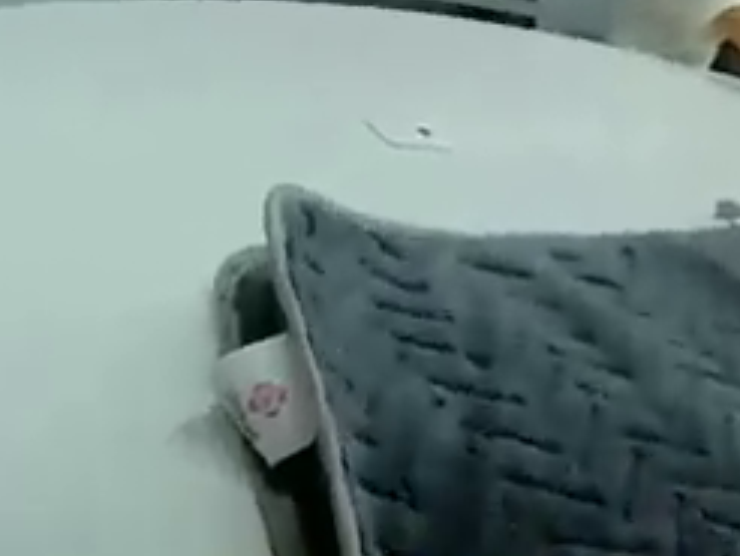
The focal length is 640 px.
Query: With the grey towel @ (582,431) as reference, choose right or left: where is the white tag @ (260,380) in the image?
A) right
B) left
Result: B
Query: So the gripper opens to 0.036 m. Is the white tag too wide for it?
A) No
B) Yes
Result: A
